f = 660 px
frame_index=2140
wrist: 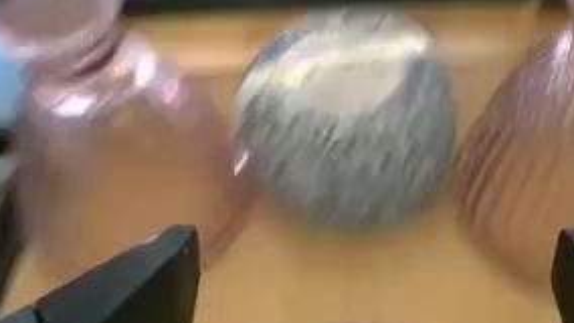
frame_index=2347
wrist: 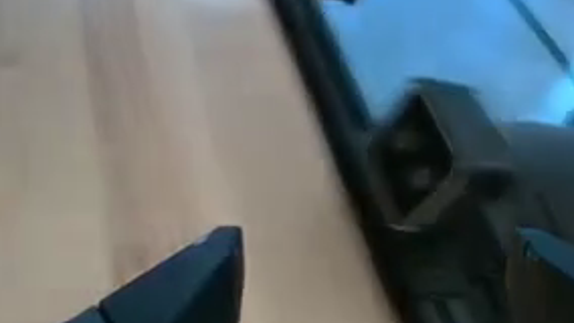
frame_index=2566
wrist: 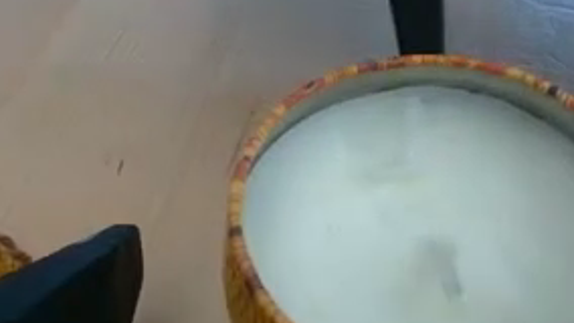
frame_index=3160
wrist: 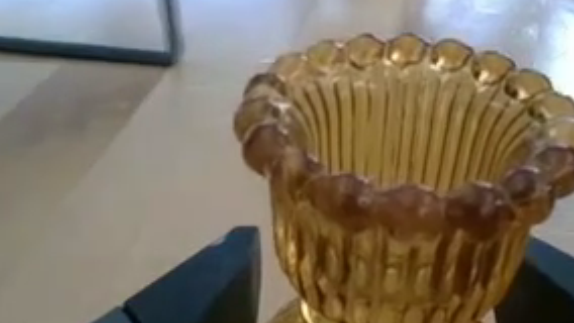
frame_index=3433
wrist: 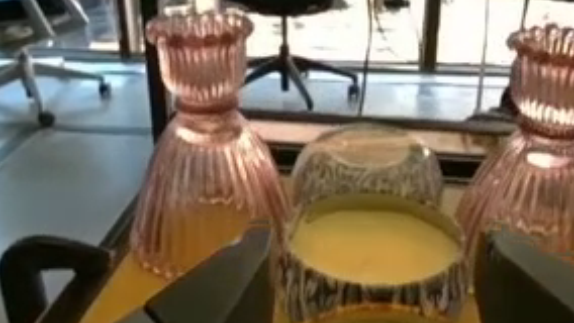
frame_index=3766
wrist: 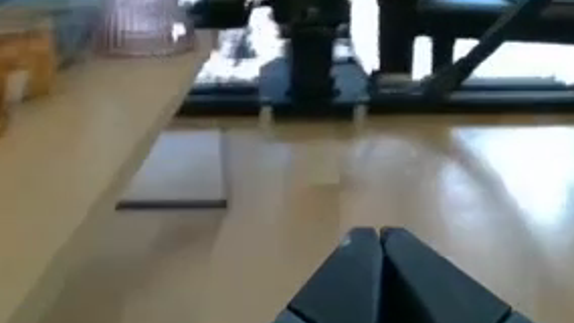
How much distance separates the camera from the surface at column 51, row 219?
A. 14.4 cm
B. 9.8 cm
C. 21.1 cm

C

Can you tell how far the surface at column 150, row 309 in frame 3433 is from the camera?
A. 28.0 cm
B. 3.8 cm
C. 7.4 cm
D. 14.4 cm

C

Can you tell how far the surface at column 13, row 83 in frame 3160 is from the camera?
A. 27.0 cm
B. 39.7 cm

A

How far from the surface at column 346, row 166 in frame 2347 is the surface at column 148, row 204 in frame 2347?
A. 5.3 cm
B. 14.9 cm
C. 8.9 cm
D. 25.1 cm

C

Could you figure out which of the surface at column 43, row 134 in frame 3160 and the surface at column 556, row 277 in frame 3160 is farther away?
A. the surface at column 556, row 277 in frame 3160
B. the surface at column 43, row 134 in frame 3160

B

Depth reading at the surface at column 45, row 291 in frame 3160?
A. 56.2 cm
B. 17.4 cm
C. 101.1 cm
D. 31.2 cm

B

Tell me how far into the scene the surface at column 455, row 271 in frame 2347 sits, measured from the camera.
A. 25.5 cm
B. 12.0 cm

A

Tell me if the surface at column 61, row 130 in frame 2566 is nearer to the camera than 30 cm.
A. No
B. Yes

B

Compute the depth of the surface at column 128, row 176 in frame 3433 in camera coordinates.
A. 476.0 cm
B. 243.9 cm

B

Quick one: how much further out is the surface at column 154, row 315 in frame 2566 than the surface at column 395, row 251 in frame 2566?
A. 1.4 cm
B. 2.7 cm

B

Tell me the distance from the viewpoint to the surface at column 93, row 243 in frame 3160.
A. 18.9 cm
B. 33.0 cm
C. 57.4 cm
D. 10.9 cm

A

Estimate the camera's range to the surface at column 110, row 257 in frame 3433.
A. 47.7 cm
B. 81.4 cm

A

